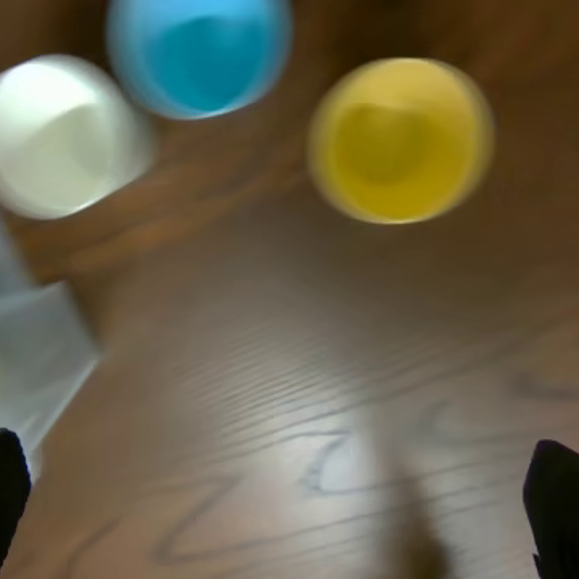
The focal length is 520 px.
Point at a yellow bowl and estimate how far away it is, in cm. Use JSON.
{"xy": [399, 134], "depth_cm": 29.1}
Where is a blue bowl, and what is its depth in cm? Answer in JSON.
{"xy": [197, 49], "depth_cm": 27.7}
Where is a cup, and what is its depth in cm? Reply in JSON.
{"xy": [60, 139], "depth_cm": 28.7}
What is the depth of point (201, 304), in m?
0.368
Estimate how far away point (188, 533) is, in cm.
41.7
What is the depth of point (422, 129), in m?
0.284
